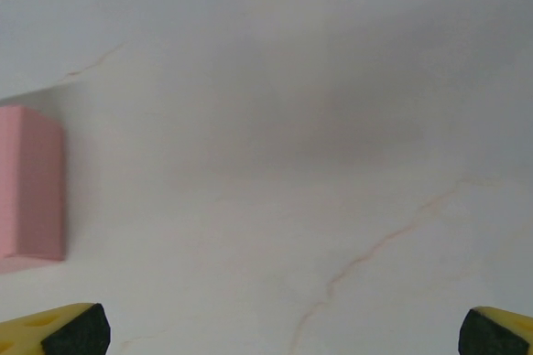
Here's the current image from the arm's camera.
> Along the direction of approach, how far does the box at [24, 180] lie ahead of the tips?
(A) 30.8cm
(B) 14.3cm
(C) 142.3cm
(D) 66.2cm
(B) 14.3cm
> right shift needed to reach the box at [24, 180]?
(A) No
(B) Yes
(A) No
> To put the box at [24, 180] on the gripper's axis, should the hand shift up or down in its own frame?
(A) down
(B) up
(A) down
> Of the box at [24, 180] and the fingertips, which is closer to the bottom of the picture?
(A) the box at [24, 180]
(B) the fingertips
(B) the fingertips
